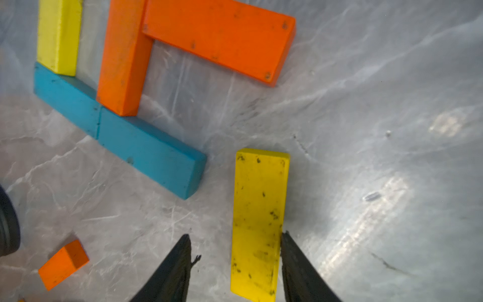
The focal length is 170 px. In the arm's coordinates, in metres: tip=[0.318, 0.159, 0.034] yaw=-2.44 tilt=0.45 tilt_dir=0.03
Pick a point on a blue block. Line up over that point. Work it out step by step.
Blue block: at (168, 160)
Going straight down, the gripper lands at: (243, 232)
Offset right in the image ≈ -0.054 m
Offset up in the image ≈ 0.037 m
Image right, in the arm's axes = (cos(yaw), sin(yaw)) = (cos(-2.44), sin(-2.44)) = (-0.764, -0.645)
Image up, in the arm's axes = (-sin(yaw), cos(yaw)) = (0.645, -0.764)
Move = offset right × image right + offset up × image up = -0.054 × (-0.764, -0.645) + 0.037 × (0.645, -0.764) = (0.065, 0.007) m
Goal = tip + move = (0.318, 0.159) + (0.065, 0.007) = (0.383, 0.166) m
Distance to move = √(0.065² + 0.007²) = 0.065 m
Lined up before the move (within 0.02 m)? 0.065 ≥ 0.02, so no
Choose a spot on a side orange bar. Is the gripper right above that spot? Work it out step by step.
Side orange bar: at (240, 36)
Going straight down, the gripper lands at: (243, 232)
Offset right in the image ≈ -0.004 m
Offset up in the image ≈ 0.104 m
Image right, in the arm's axes = (cos(yaw), sin(yaw)) = (cos(-2.44), sin(-2.44)) = (-0.764, -0.645)
Image up, in the arm's axes = (-sin(yaw), cos(yaw)) = (0.645, -0.764)
Move = offset right × image right + offset up × image up = -0.004 × (-0.764, -0.645) + 0.104 × (0.645, -0.764) = (0.070, -0.077) m
Goal = tip + move = (0.318, 0.159) + (0.070, -0.077) = (0.388, 0.082) m
Distance to move = √(0.070² + (-0.077)²) = 0.104 m
Lined up (within 0.02 m)? 0.104 ≥ 0.02, so no
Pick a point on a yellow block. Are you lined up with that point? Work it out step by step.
Yellow block: at (262, 167)
Going straight down, the gripper lands at: (243, 232)
Offset right in the image ≈ 0.010 m
Offset up in the image ≈ 0.040 m
Image right, in the arm's axes = (cos(yaw), sin(yaw)) = (cos(-2.44), sin(-2.44)) = (-0.764, -0.645)
Image up, in the arm's axes = (-sin(yaw), cos(yaw)) = (0.645, -0.764)
Move = offset right × image right + offset up × image up = 0.010 × (-0.764, -0.645) + 0.040 × (0.645, -0.764) = (0.018, -0.037) m
Goal = tip + move = (0.318, 0.159) + (0.018, -0.037) = (0.336, 0.122) m
Distance to move = √(0.018² + (-0.037)²) = 0.041 m
Lined up (within 0.02 m)? 0.041 ≥ 0.02, so no
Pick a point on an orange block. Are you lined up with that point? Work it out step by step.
Orange block: at (69, 259)
Going straight down, the gripper lands at: (243, 232)
Offset right in the image ≈ -0.198 m
Offset up in the image ≈ -0.080 m
Image right, in the arm's axes = (cos(yaw), sin(yaw)) = (cos(-2.44), sin(-2.44)) = (-0.764, -0.645)
Image up, in the arm's axes = (-sin(yaw), cos(yaw)) = (0.645, -0.764)
Move = offset right × image right + offset up × image up = -0.198 × (-0.764, -0.645) + (-0.080) × (0.645, -0.764) = (0.100, 0.189) m
Goal = tip + move = (0.318, 0.159) + (0.100, 0.189) = (0.418, 0.348) m
Distance to move = √(0.100² + 0.189²) = 0.214 m
Lined up (within 0.02 m)? 0.214 ≥ 0.02, so no
